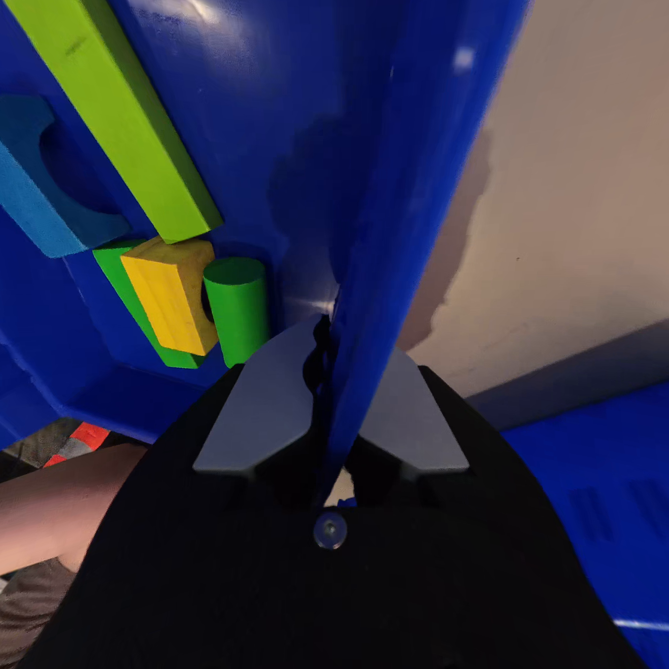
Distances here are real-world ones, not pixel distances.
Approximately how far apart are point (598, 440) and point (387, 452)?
0.521 ft

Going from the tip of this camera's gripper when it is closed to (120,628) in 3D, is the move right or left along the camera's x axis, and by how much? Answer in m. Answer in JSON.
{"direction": "left", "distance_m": 0.029}

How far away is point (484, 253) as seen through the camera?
0.450 feet

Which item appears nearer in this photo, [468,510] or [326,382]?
[468,510]

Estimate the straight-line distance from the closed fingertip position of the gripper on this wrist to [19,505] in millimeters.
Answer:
385

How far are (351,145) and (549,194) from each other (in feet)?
0.280

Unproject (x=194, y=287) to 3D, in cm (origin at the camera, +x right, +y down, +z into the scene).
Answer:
(-7.2, -2.4, 14.4)

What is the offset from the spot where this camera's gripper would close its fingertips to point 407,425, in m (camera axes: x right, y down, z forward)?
(0.021, 0.031, -0.071)

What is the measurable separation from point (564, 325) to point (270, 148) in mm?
168

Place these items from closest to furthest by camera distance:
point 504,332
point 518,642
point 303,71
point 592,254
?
point 518,642 → point 303,71 → point 592,254 → point 504,332

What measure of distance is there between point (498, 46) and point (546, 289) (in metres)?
0.138

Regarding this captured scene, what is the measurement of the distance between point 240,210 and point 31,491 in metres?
0.381

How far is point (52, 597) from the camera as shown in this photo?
0.333 m

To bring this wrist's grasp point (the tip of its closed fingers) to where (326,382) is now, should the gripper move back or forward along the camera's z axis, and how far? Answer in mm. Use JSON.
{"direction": "back", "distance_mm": 41}

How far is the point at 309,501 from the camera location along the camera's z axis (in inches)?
3.45

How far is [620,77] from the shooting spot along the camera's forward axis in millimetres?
95

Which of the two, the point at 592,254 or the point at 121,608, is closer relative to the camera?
the point at 121,608

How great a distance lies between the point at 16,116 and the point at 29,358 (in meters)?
0.143

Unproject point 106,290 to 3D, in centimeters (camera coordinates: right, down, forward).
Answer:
(-15.8, -3.0, 19.5)

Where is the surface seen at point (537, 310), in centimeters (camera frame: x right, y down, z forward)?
(10.6, -1.3, 14.7)

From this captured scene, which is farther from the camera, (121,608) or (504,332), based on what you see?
(504,332)

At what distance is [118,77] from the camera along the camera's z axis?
10.1 cm

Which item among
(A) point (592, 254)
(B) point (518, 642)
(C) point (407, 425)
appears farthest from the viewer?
(A) point (592, 254)

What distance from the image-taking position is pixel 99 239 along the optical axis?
0.469 ft

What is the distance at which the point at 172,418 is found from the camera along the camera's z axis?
0.215 metres

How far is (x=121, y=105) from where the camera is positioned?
0.107 metres

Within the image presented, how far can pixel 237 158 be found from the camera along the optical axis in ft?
0.402
